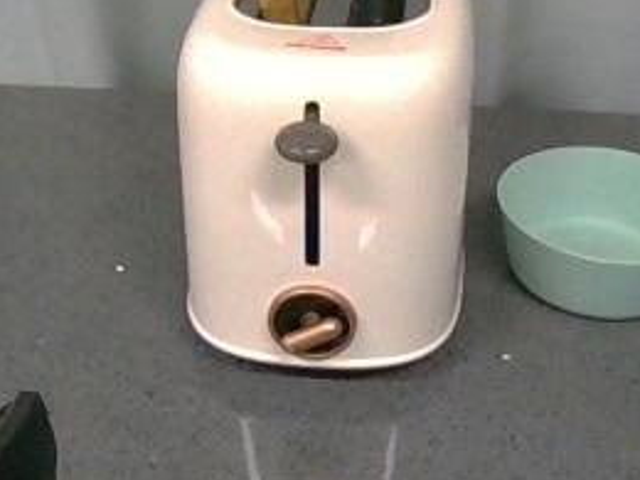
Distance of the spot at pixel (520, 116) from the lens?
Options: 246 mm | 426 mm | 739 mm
739 mm

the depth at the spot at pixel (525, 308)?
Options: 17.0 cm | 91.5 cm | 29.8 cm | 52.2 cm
52.2 cm

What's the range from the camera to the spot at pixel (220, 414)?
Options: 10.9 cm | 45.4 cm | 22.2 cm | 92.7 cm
45.4 cm

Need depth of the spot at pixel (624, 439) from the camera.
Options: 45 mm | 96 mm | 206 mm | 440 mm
440 mm

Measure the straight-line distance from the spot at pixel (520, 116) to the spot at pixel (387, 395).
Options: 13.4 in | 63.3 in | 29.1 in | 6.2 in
13.4 in

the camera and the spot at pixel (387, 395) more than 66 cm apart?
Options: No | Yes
No

